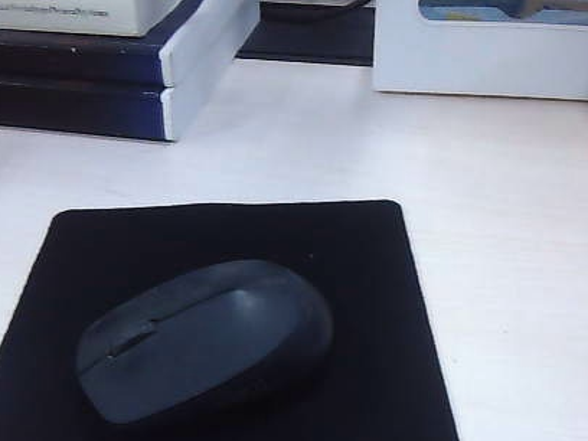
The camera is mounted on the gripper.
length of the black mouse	9.8 centimeters
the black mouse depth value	23.6 centimeters
